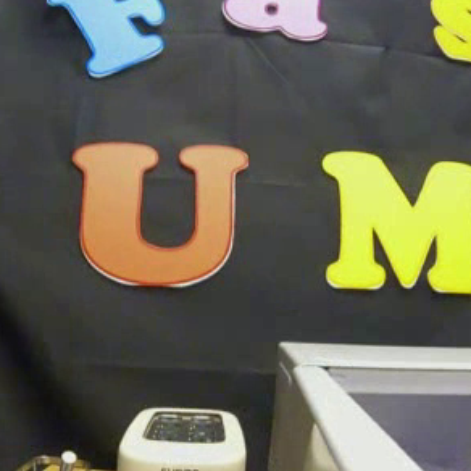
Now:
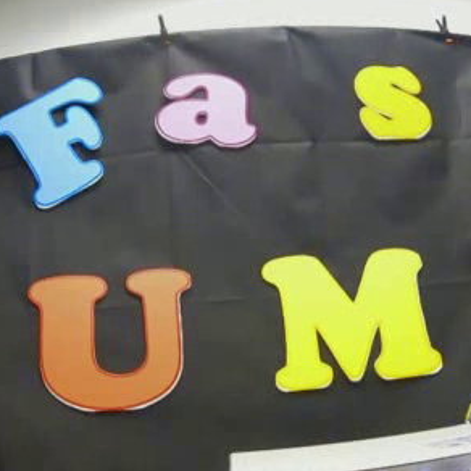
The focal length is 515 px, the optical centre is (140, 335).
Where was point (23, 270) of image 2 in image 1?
[69, 134]
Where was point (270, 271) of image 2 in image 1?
[330, 163]
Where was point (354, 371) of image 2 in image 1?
[406, 278]
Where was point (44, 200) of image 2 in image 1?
[97, 69]
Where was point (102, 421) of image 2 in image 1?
[141, 297]
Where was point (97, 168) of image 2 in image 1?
[157, 43]
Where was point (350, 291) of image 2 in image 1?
[411, 196]
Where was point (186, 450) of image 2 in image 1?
[228, 337]
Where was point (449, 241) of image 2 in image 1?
out of view
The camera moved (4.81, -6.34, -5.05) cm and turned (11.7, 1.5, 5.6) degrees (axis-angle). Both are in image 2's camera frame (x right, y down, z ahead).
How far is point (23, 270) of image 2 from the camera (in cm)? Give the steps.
Match in image 1: (69, 134)
Lens distortion: too large to triangulate
Depth by eye: about 98.0 cm
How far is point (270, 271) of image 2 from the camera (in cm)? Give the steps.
Match in image 1: (330, 163)
Lens distortion: too large to triangulate
Depth by eye: about 96.7 cm
